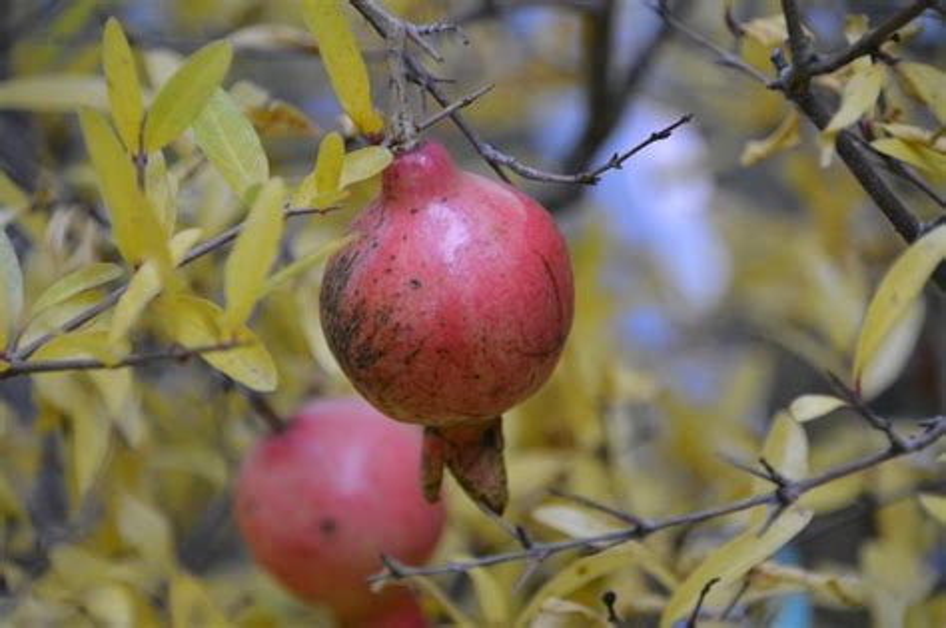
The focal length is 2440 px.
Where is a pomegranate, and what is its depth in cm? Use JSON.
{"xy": [452, 310], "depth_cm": 70.9}
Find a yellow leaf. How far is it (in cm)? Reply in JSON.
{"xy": [124, 196], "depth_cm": 68.6}
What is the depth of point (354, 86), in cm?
74.4
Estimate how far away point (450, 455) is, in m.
0.78
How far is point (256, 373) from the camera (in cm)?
70.8
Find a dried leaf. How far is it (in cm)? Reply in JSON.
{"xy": [254, 254], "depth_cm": 68.8}
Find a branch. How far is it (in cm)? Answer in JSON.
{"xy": [120, 292], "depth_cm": 72.5}
